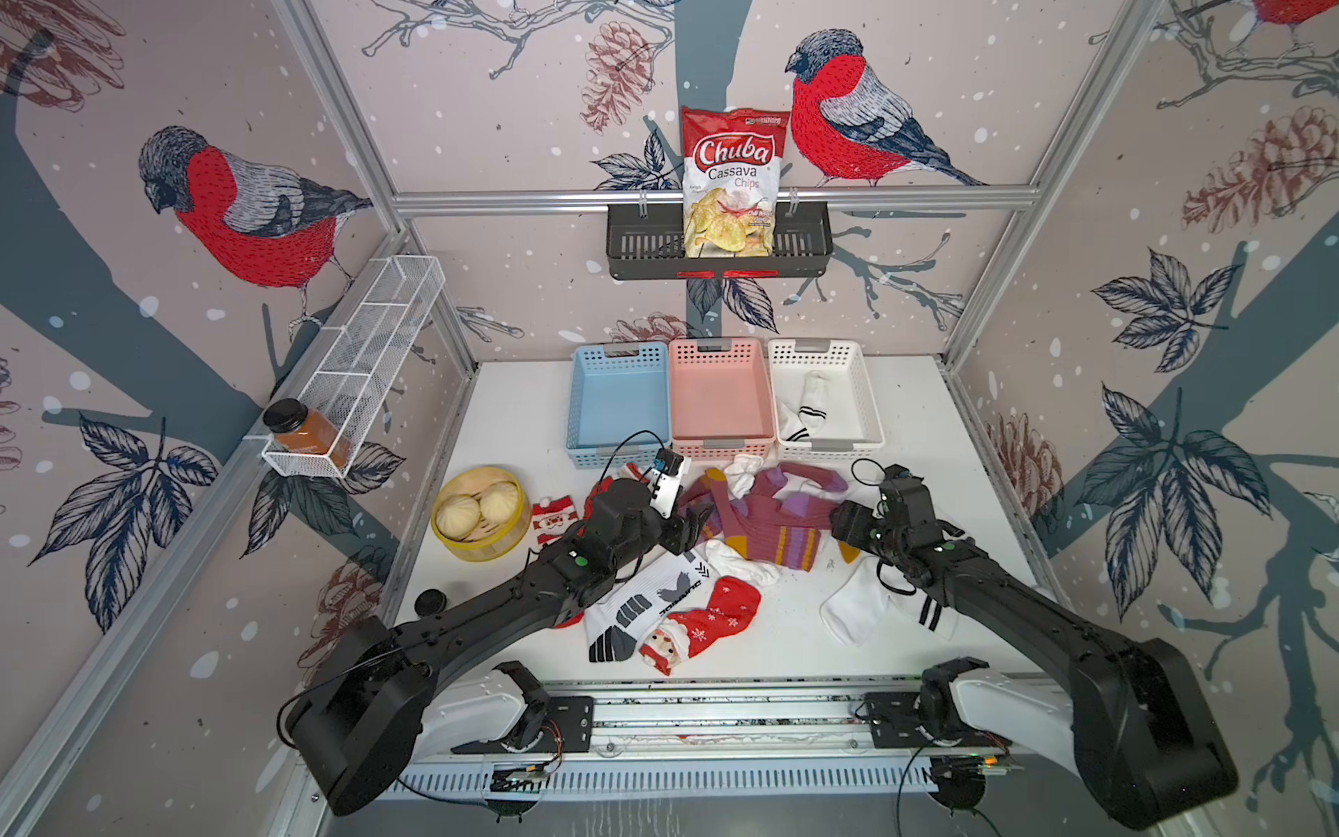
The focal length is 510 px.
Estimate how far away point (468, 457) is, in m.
1.075
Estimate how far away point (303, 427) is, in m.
0.610
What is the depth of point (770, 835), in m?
0.831
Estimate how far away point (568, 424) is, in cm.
101.9
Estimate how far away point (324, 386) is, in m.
0.747
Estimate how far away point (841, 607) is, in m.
0.852
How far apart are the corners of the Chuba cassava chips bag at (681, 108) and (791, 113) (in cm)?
18.7
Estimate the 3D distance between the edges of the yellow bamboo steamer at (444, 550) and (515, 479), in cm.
16.9
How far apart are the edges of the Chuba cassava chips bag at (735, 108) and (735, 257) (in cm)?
25.0
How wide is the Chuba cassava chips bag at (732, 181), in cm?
16.7
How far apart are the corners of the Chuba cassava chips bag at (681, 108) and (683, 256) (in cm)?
24.1
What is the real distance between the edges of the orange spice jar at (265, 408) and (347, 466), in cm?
11.4
